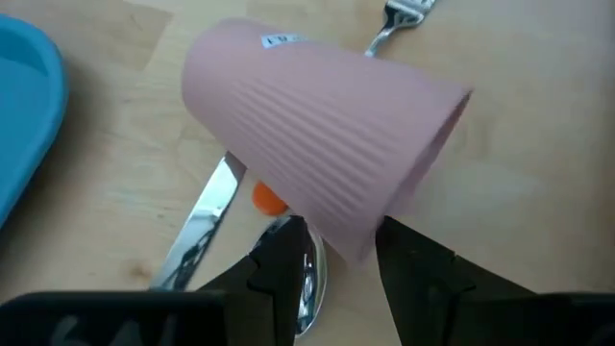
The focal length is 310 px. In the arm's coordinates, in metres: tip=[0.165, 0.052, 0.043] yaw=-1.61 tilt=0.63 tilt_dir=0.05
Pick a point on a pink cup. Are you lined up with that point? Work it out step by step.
Pink cup: pixel (333, 119)
Spot straight below the gripper: (338, 227)
Offset right in the picture ≈ -0.001 m
Offset up in the picture ≈ 0.032 m
Picture right, in the arm's axes = (cos(yaw), sin(yaw)) = (cos(-1.61), sin(-1.61)) = (-0.039, -0.999)
Picture up, in the arm's axes = (-sin(yaw), cos(yaw)) = (0.999, -0.039)
Move = offset right × picture right + offset up × picture up = -0.001 × (-0.039, -0.999) + 0.032 × (0.999, -0.039) = (0.032, 0.000) m
Goal = tip + move = (0.165, 0.052) + (0.032, 0.000) = (0.197, 0.052) m
Distance to move = √(0.032² + 0.000²) = 0.032 m
Lined up (within 0.02 m)? 0.032 ≥ 0.02, so no
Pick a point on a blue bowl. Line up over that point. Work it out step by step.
Blue bowl: pixel (33, 77)
Spot straight below the gripper: (338, 227)
Offset right in the picture ≈ -0.207 m
Offset up in the picture ≈ 0.110 m
Picture right, in the arm's axes = (cos(yaw), sin(yaw)) = (cos(-1.61), sin(-1.61)) = (-0.039, -0.999)
Picture up, in the arm's axes = (-sin(yaw), cos(yaw)) = (0.999, -0.039)
Move = offset right × picture right + offset up × picture up = -0.207 × (-0.039, -0.999) + 0.110 × (0.999, -0.039) = (0.118, 0.203) m
Goal = tip + move = (0.165, 0.052) + (0.118, 0.203) = (0.283, 0.255) m
Distance to move = √(0.118² + 0.203²) = 0.235 m
Lined up already (within 0.02 m)? 0.235 ≥ 0.02, so no
